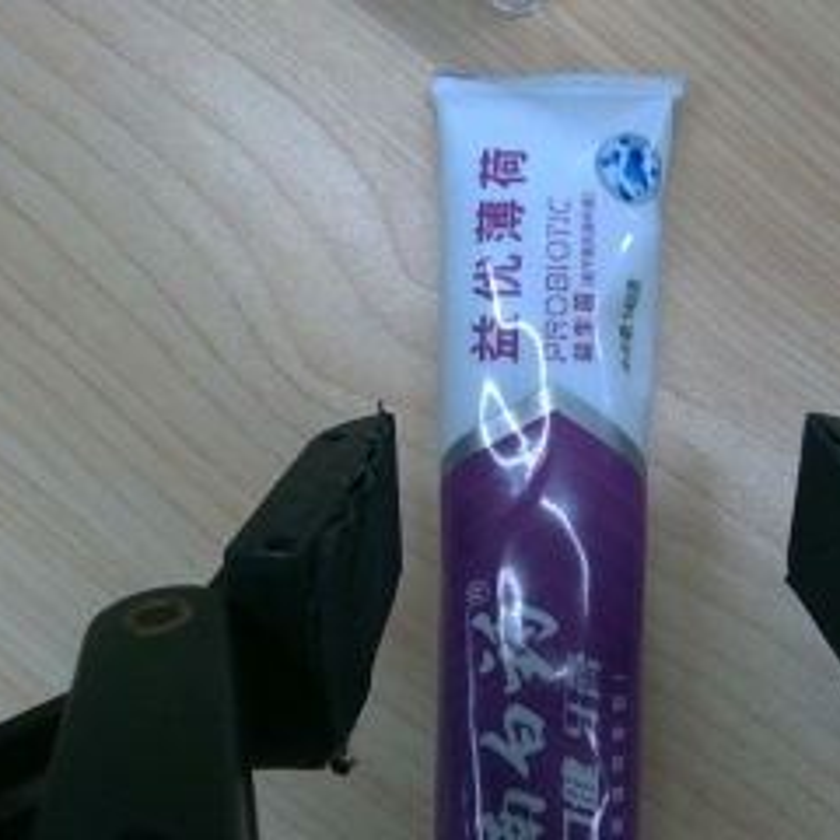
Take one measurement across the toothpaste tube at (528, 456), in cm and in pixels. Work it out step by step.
Real size ≈ 3.2 cm
Endpoints: (442, 456), (642, 456)
Size in the image = 642 − 442 = 200 px
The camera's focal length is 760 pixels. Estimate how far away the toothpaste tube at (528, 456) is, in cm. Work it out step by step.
Depth = focal length × real size ÷ size in the image = 760 × 3.2 ÷ 200 = 12.2 cm
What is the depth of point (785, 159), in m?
0.146
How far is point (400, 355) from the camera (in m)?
0.142
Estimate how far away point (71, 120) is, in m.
0.147
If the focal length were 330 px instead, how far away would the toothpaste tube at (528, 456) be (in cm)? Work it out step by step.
Depth = focal length × real size ÷ size in the image = 330 × 3.2 ÷ 200 = 5.3 cm
